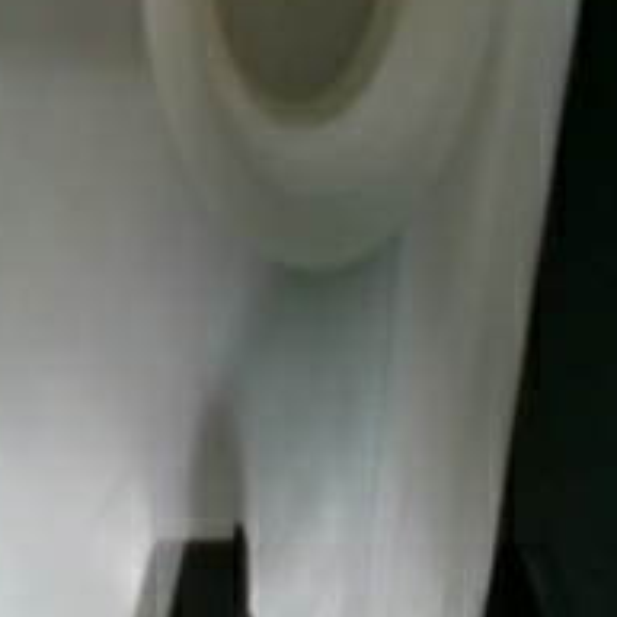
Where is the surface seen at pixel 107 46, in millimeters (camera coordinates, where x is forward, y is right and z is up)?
(87, -34, 25)

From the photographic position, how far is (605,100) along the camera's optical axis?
0.311 ft

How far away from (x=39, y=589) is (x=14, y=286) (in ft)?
0.12

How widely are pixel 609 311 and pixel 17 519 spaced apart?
0.12 meters

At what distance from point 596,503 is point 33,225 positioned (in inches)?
4.80

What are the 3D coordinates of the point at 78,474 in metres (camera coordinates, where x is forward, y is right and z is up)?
(0.102, -0.046, -0.019)

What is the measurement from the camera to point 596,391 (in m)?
0.11

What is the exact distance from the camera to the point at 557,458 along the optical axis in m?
0.11

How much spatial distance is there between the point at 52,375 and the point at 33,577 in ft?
0.09

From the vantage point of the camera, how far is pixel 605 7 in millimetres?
90

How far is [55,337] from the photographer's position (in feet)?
0.32

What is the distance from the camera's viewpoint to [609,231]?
0.330 feet

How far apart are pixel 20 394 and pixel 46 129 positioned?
0.097 ft

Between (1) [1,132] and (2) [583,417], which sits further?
(2) [583,417]

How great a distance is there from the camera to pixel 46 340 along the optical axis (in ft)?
0.32

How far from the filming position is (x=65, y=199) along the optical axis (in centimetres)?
9.2

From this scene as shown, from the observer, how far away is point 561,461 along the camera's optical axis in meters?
0.11

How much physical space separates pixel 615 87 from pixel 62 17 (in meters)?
0.10

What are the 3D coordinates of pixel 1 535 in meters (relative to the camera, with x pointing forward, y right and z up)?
(0.103, -0.062, -0.026)
